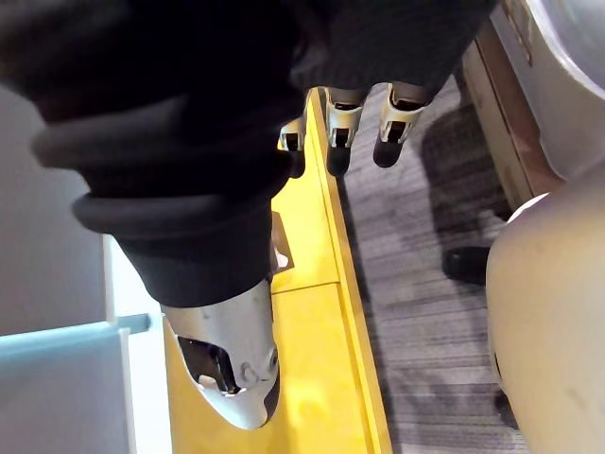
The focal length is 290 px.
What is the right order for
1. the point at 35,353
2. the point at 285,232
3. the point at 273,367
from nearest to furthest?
1. the point at 273,367
2. the point at 285,232
3. the point at 35,353

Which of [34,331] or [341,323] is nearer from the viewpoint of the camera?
[341,323]

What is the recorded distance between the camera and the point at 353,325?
434mm

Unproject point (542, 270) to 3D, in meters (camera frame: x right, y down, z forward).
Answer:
(0.087, 0.012, 0.102)

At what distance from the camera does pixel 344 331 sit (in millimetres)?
433

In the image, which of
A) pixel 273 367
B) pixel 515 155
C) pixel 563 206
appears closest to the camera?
pixel 273 367

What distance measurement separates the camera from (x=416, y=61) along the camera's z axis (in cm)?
6.3

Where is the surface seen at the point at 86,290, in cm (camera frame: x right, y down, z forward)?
(-63.7, 16.6, 87.1)

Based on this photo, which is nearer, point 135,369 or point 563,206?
point 563,206

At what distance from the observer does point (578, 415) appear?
3.23 inches

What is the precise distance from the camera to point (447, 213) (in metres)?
0.575

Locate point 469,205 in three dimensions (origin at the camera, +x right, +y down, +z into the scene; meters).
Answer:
(0.336, -0.060, 0.556)

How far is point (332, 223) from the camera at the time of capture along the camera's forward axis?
18.54 inches

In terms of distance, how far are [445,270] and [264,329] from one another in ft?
1.917

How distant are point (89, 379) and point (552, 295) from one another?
3.468ft

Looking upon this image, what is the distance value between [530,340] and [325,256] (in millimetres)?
361

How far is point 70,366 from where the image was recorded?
78.1cm

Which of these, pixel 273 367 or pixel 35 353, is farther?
pixel 35 353

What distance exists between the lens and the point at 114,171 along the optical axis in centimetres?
4.6

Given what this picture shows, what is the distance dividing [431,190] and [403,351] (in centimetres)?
33.7

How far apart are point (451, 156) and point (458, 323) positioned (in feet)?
1.077

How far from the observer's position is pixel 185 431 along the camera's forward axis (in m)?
0.574

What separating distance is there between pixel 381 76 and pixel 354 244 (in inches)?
24.24
